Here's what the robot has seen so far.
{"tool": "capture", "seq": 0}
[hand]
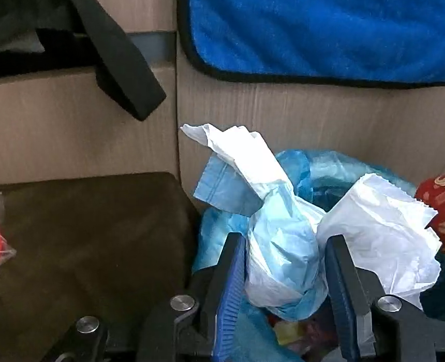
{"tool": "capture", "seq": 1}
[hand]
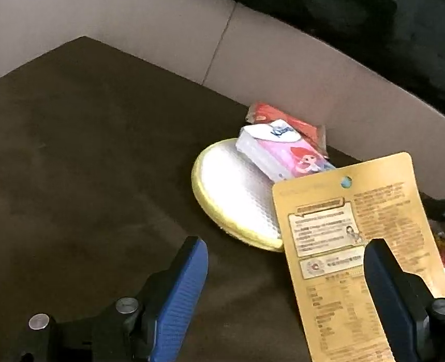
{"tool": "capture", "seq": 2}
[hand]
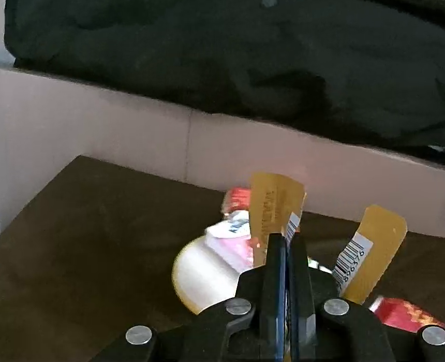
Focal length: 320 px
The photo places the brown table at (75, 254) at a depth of 28.7 centimeters.
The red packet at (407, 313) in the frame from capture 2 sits 20.4 centimeters from the camera.
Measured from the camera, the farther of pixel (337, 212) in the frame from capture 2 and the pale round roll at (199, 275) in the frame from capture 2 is pixel (337, 212) in the frame from capture 2.
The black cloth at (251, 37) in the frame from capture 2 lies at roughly 28.1 centimeters from the camera.
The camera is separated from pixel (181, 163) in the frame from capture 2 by 40.3 centimeters.
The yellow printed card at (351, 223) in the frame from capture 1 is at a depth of 18.5 centimeters.
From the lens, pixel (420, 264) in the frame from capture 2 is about 32.1 centimeters away.
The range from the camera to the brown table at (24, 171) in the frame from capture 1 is 17.5 centimeters.
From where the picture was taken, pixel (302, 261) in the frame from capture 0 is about 11.8 centimeters away.
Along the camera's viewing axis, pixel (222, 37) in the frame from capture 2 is 28.8 centimeters out.
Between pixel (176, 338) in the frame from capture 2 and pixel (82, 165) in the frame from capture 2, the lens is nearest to pixel (176, 338) in the frame from capture 2.
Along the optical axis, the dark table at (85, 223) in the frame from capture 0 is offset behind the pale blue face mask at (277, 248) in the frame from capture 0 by 12.5 centimeters.
